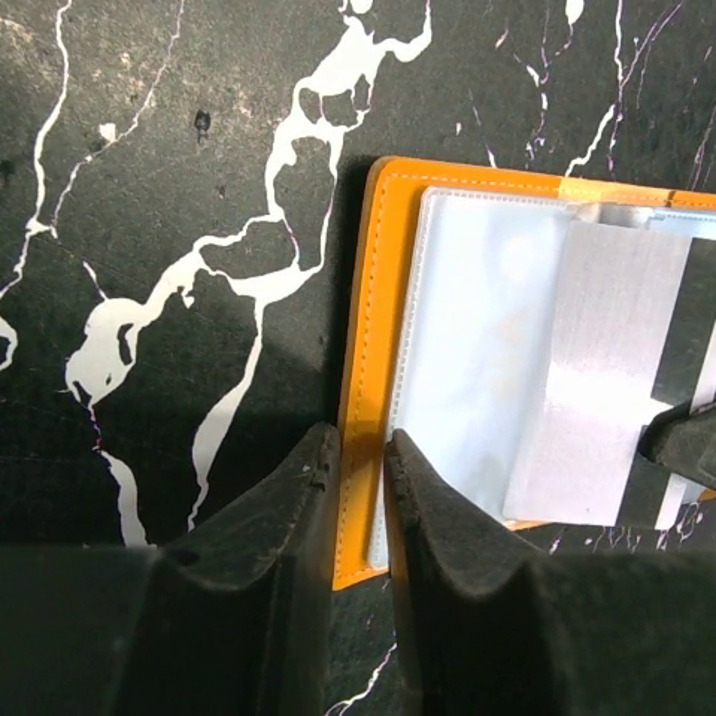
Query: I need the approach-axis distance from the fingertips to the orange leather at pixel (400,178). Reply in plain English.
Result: Counting only the direction the gripper points, the orange leather at pixel (400,178) is ahead of the jaw tips by 1.3 in.
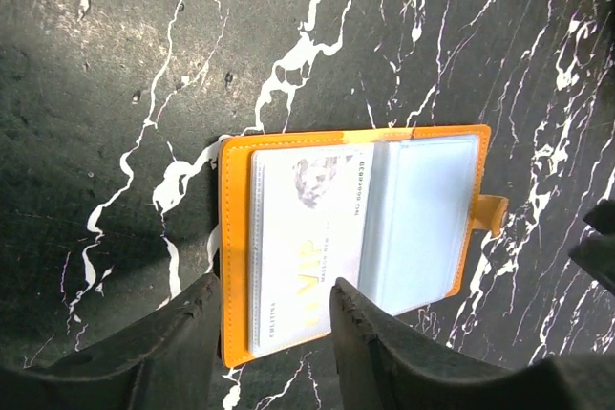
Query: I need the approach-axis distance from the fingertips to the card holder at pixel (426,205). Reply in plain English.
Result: Counting only the direction the gripper points, the card holder at pixel (426,205) is ahead of the jaw tips by 2.5 in.
